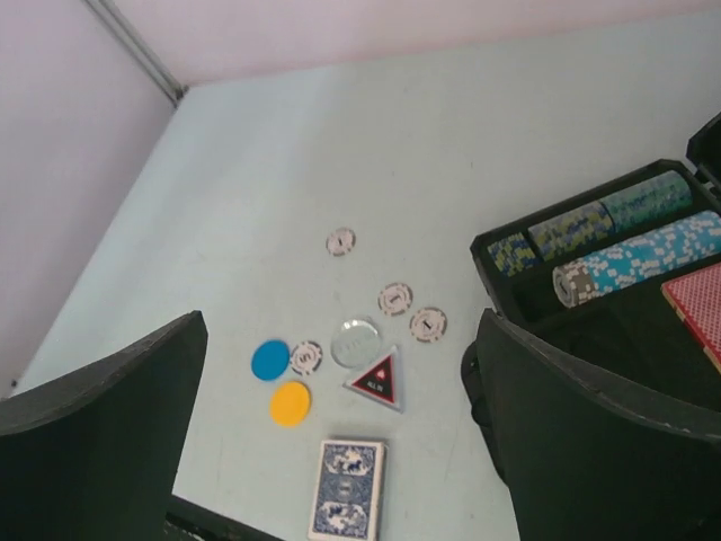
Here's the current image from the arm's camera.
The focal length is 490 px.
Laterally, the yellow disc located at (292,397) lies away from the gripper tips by 2in left.
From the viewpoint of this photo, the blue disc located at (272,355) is 23in away.
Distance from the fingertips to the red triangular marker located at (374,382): 15in.
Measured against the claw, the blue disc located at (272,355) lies left.
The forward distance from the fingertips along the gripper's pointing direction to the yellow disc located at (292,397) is 6in.
